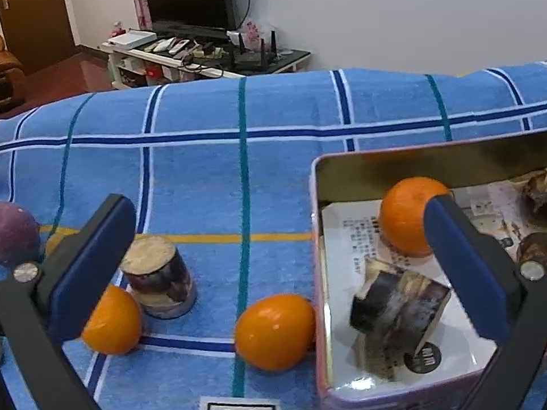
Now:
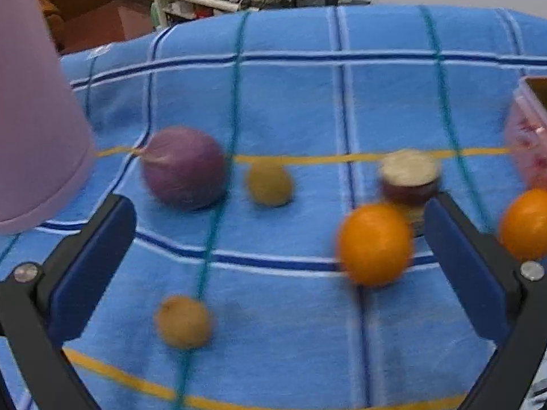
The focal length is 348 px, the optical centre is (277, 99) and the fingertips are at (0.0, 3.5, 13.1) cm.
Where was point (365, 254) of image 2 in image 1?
[90, 328]
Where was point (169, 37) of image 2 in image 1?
[30, 118]
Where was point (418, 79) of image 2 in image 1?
[222, 159]
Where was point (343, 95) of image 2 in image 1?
[146, 176]
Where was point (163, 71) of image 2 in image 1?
[21, 149]
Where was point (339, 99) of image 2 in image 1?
[143, 180]
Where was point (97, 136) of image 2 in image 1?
out of view
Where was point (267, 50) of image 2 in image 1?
[89, 133]
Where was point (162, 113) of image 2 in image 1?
[18, 187]
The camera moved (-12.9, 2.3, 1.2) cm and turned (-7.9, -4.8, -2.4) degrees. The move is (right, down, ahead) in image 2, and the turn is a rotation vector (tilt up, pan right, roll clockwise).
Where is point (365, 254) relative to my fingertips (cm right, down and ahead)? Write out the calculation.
In image 1: (90, 328)
Lens distortion: too large to triangulate
Depth ≈ 13.9 cm
Right of the camera ≈ 3.9 cm
Down from the camera ≈ 6.8 cm
Offset = (right, down, depth) - fingertips = (3.9, 6.8, 13.9) - (0.0, 3.5, 13.1) = (3.9, 3.3, 0.8) cm
Between the fingers? no
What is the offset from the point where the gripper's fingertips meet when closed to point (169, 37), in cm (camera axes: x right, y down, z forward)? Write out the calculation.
In image 1: (30, 118)
Lens distortion: too large to triangulate
Depth ≈ 29.4 cm
Right of the camera ≈ -9.6 cm
Down from the camera ≈ -5.5 cm
Offset = (right, down, depth) - fingertips = (-9.6, -5.5, 29.4) - (0.0, 3.5, 13.1) = (-9.6, -9.0, 16.3) cm
Between the fingers? no
